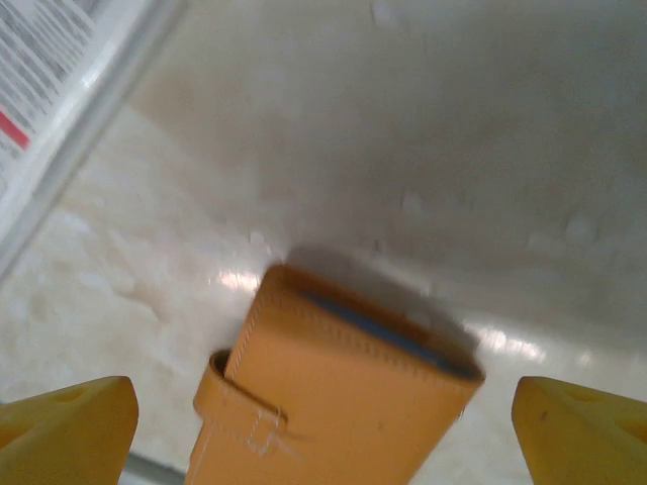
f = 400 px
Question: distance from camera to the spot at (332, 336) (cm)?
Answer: 12.1 cm

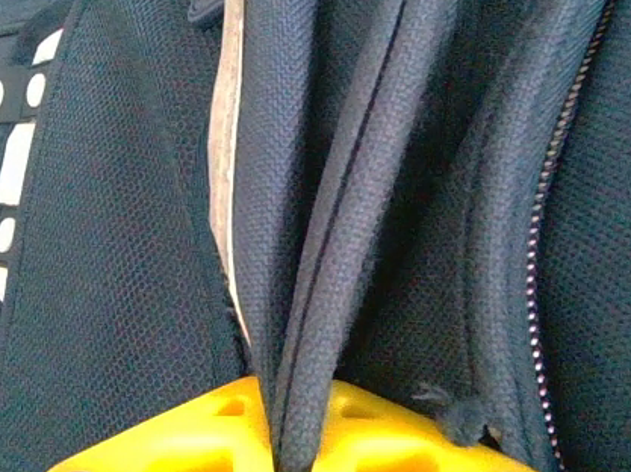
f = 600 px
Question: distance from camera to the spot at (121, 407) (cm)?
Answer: 11.8 cm

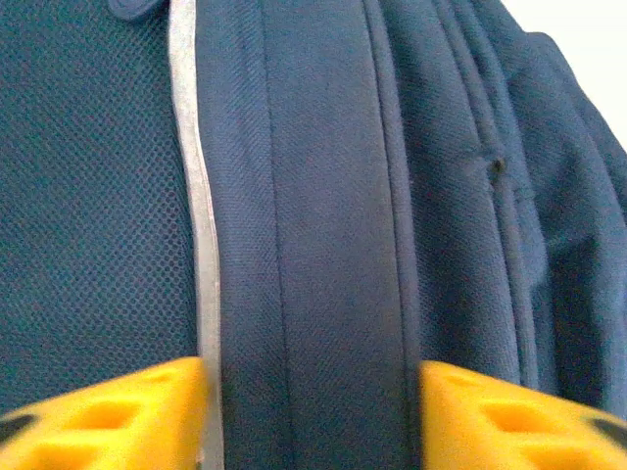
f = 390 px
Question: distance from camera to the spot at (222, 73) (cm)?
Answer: 10.0 cm

